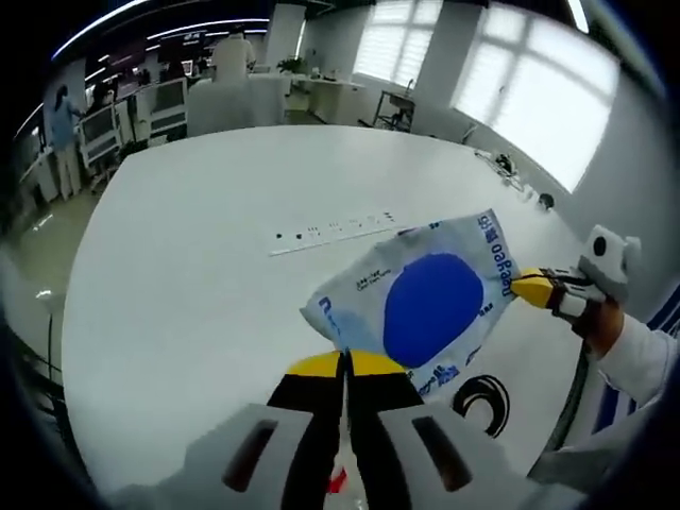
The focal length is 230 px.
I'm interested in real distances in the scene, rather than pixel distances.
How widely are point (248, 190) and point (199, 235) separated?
15.1 cm

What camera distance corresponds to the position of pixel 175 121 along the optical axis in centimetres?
139.1

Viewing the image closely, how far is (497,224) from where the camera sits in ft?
0.621

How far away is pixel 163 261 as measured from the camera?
27.1 cm

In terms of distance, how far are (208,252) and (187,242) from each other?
52 millimetres

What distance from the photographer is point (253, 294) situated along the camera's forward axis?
0.282m

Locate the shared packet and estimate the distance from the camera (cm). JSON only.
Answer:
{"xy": [429, 305], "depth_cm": 15.9}

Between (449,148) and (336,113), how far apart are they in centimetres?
234.9

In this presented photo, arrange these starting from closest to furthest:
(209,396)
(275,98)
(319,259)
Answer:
(209,396)
(319,259)
(275,98)

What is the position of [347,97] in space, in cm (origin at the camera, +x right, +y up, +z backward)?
(2.7, 221.7, -263.8)

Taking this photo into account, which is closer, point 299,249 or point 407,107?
point 299,249

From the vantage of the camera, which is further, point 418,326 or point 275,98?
point 275,98

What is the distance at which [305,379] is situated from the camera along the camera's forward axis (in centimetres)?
8.4

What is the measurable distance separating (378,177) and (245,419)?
595 millimetres

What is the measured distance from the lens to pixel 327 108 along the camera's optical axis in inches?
116.74

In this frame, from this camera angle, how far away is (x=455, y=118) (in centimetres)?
208.6

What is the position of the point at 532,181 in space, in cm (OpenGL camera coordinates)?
(184.2, 70.9, -155.2)

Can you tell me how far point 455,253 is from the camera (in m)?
0.180
